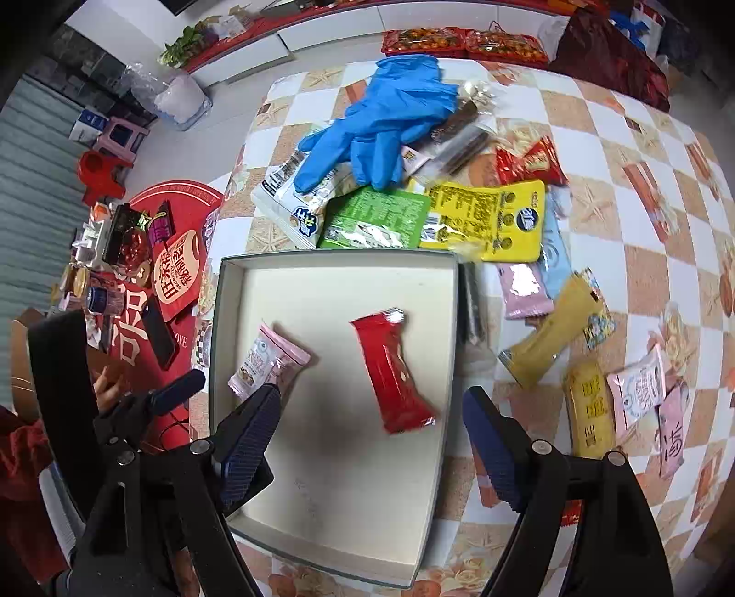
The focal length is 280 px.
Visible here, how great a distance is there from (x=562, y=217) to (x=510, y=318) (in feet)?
0.36

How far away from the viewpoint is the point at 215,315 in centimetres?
24.4

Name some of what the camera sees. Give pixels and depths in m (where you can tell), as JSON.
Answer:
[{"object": "checkered tablecloth", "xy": [643, 220]}, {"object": "mustard-yellow foil bar", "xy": [546, 332], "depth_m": 0.182}, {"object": "shallow white cardboard box", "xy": [448, 362], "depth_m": 0.209}]

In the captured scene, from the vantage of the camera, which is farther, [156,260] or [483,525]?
[156,260]

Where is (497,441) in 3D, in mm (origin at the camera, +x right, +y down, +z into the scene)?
(40, 41, 75)

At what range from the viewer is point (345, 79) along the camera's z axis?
279 millimetres

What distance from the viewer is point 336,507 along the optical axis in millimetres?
215

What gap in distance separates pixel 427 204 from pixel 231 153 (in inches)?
54.32

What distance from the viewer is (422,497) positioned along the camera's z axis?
0.20 meters

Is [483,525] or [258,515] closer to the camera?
[483,525]

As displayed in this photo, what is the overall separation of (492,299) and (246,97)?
1.82m

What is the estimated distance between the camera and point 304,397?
23.6 centimetres

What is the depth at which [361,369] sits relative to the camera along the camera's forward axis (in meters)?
0.23

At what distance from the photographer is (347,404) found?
0.739 ft

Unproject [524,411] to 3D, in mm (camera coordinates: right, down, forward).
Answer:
(121, 79, 189)

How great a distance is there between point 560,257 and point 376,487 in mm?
248

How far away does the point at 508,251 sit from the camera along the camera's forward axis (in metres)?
0.20

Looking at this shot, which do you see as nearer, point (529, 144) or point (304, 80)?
point (529, 144)
